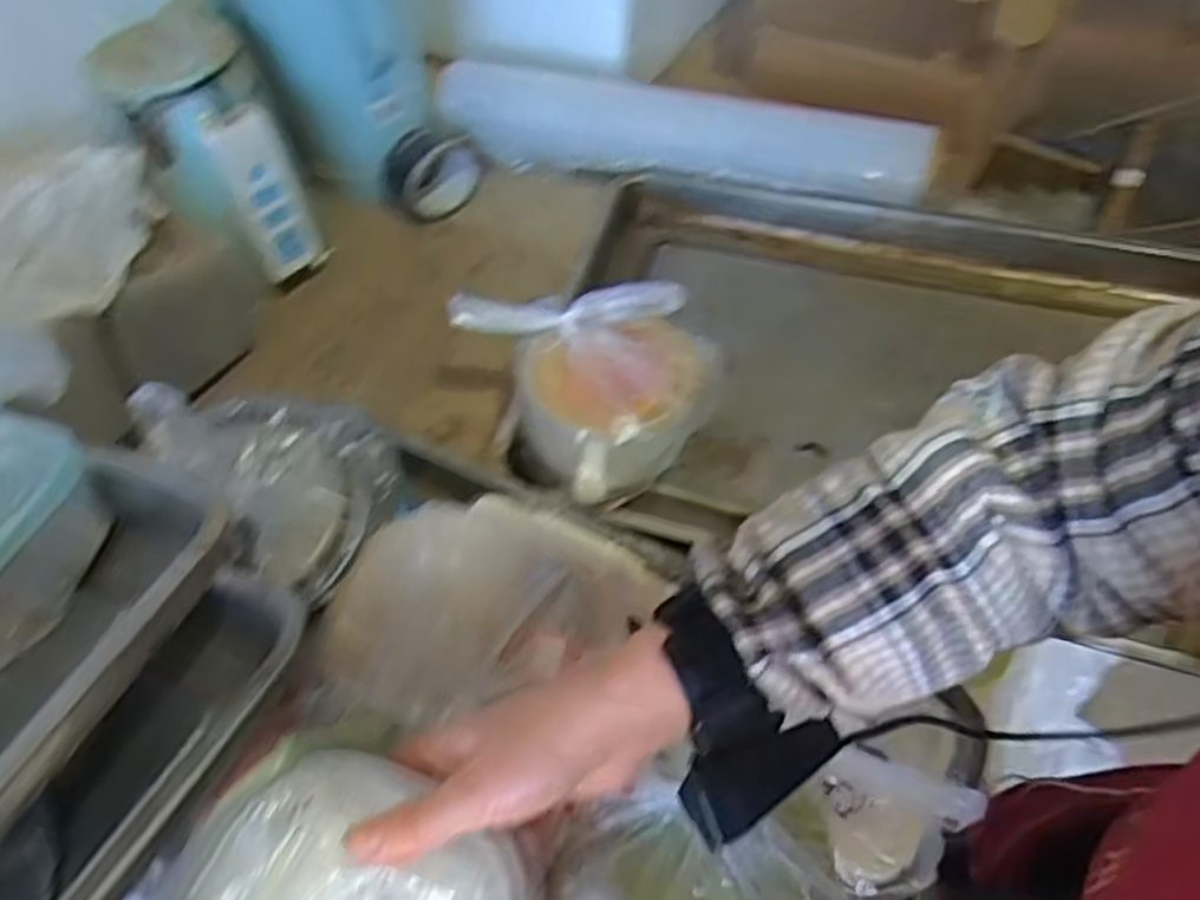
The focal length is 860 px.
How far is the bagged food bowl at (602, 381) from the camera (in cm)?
67.3
